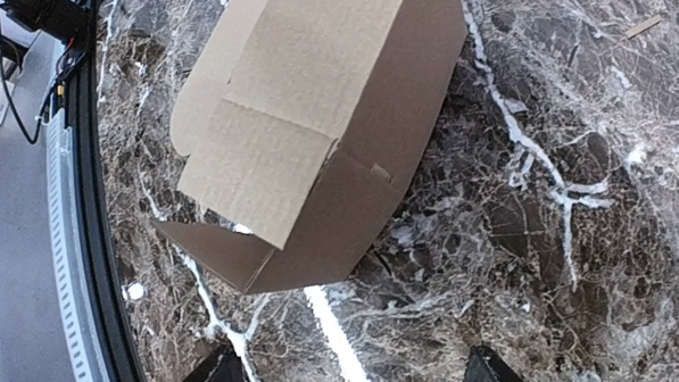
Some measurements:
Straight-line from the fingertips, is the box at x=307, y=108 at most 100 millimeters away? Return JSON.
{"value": true}

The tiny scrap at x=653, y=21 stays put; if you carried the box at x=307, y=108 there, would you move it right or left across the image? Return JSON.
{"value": "right"}

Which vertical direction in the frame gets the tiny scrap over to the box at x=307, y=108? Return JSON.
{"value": "down"}

